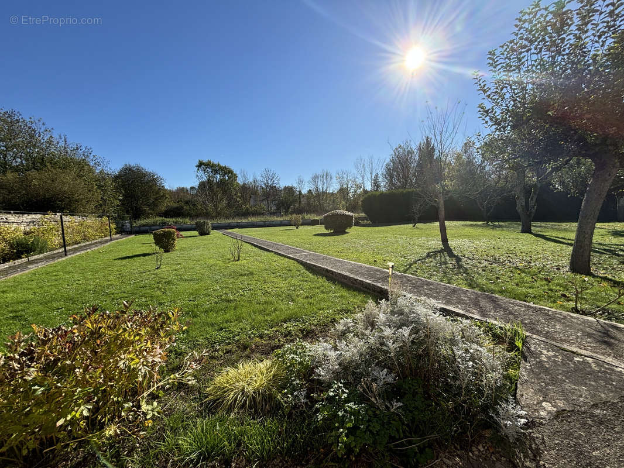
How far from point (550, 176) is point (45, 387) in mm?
15709

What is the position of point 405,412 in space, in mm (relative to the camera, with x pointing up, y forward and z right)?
(-1090, 1367, 569)

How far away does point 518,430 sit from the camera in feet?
4.10

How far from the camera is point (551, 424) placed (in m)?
1.32

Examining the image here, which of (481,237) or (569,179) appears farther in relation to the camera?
(569,179)

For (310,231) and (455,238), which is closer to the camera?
(455,238)

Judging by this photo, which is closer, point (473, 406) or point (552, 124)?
point (473, 406)

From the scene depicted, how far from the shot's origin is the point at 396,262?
5.68 meters

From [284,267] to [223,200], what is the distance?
2398 cm

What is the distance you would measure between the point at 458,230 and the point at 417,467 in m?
15.0

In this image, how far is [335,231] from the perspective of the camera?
46.1 feet

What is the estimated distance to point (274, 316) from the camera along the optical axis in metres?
3.03

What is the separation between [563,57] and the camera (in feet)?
13.7

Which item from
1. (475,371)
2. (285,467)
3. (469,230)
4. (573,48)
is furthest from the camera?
(469,230)

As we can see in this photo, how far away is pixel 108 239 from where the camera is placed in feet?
41.8

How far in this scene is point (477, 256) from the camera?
20.8ft

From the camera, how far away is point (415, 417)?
1360 mm

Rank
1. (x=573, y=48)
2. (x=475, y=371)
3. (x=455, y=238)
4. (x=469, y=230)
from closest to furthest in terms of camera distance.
(x=475, y=371), (x=573, y=48), (x=455, y=238), (x=469, y=230)

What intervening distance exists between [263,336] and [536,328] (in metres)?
2.94

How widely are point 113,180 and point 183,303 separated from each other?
25694 mm

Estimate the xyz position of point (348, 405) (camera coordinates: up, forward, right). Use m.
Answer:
(-1.02, 1.34, 0.22)

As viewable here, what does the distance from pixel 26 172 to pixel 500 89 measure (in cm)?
2399

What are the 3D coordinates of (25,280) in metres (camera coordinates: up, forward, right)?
(-1.03, 4.96, -6.33)
